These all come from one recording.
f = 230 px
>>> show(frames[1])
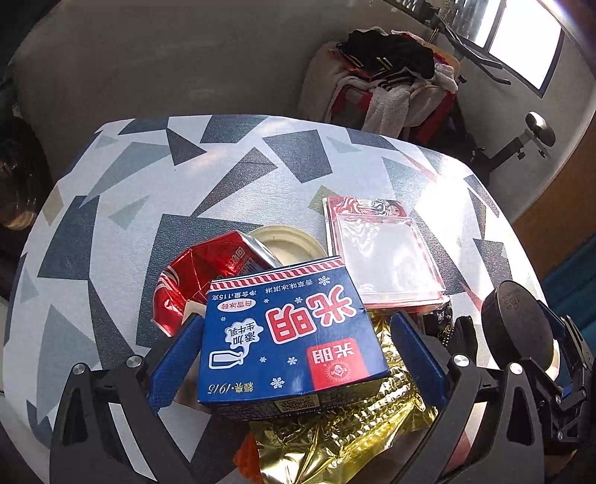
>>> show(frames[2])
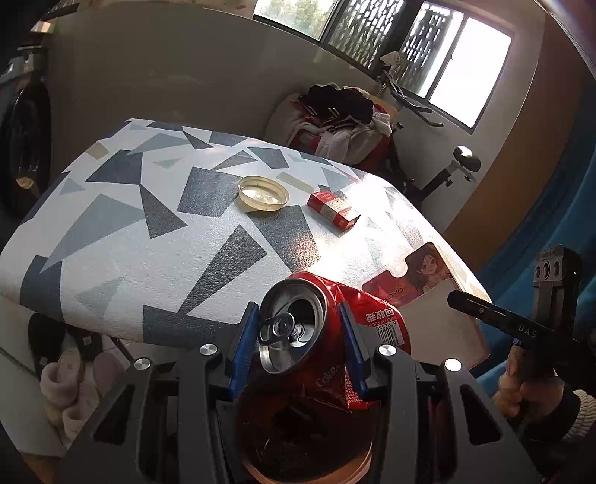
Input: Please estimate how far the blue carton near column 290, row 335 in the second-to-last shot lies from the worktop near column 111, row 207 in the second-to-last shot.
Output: 27.9 cm
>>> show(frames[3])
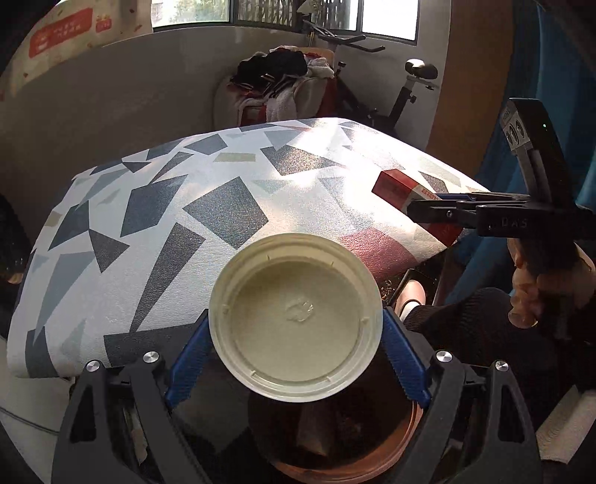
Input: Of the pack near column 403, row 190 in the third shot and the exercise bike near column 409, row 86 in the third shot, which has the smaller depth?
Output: the pack
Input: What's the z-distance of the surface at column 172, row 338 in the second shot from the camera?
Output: 17.5 cm
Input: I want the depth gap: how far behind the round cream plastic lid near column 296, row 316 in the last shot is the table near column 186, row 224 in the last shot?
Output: 15.1 cm
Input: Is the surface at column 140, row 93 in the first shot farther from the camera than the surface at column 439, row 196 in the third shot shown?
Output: yes
